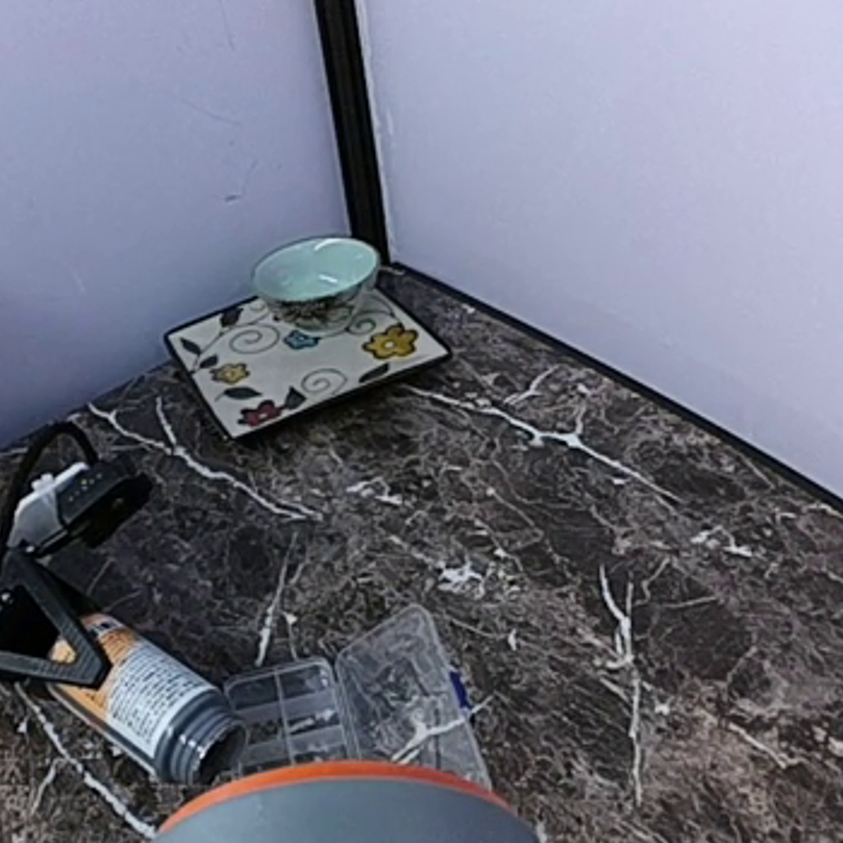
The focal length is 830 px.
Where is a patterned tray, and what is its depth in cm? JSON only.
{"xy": [258, 372], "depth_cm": 72.8}
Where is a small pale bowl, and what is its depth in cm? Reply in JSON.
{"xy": [311, 280], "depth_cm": 76.6}
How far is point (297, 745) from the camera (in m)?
0.455
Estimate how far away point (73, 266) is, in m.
0.740
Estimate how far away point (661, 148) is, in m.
0.541
